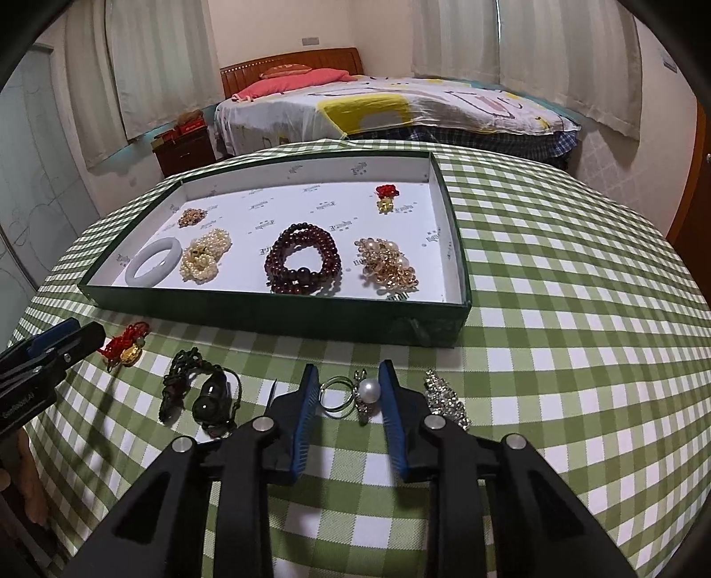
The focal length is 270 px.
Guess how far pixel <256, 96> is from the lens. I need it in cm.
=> 147.2 cm
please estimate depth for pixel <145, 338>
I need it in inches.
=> 6.4 in
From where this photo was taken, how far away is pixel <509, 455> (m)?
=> 0.057 m
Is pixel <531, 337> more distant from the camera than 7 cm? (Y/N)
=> Y
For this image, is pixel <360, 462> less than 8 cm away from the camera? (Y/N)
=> N
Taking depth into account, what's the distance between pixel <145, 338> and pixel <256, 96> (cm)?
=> 208.3 cm
